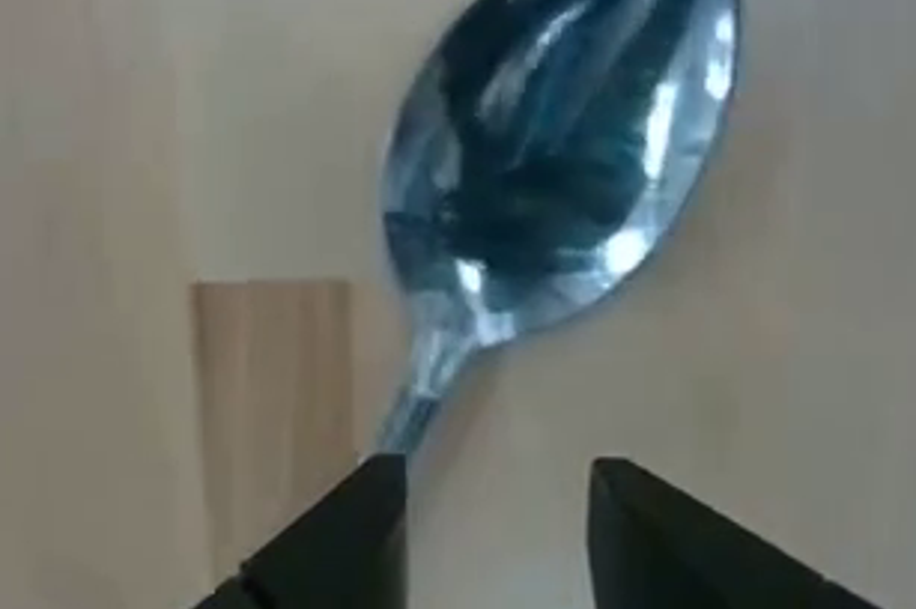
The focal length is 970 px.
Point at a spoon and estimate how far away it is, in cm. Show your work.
Location: (568, 100)
Edges: (425, 64), (632, 271)
Size in pixels = sqrt((632 - 425)^2 + (271 - 64)^2) = 293 px
True size ≈ 3.6 cm
Distance from the camera = focal length * true size / size in pixels = 970 * 3.6 / 293 = 11.9 cm
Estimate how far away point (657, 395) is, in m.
0.131
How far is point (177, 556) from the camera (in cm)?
13.7
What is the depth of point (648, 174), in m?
0.120
